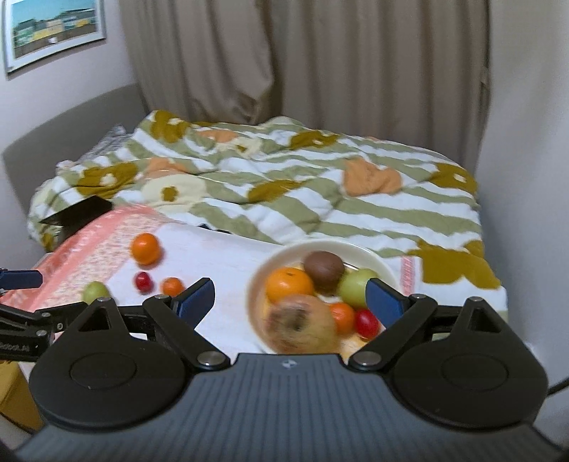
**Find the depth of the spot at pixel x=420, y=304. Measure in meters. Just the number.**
0.083

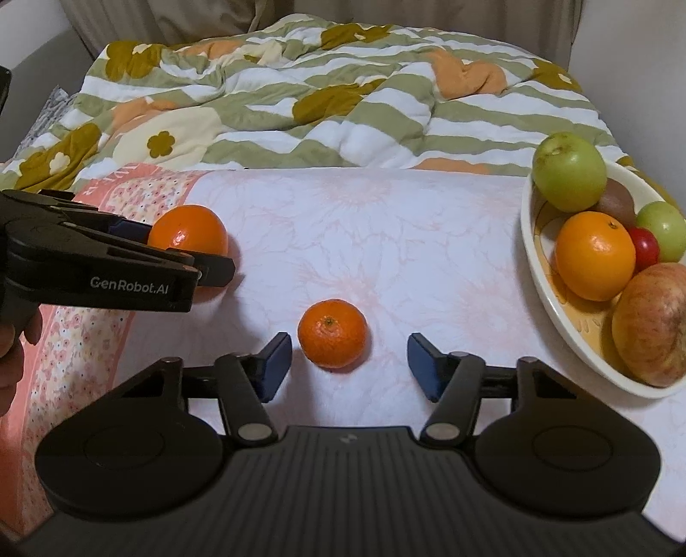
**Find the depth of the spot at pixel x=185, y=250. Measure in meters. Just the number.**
0.164

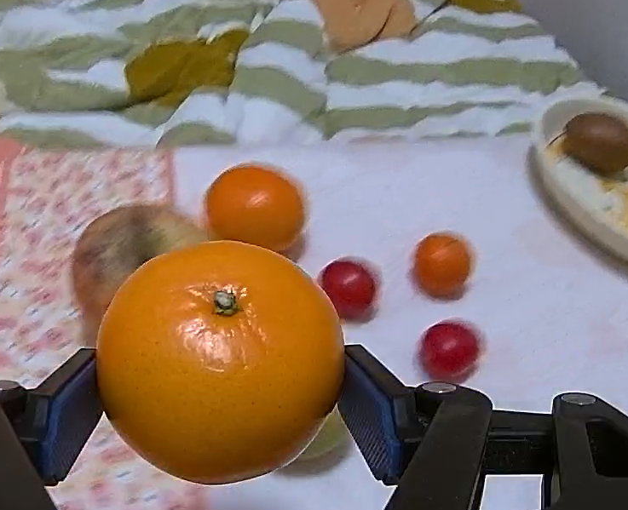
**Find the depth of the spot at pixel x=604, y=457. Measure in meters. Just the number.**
0.095

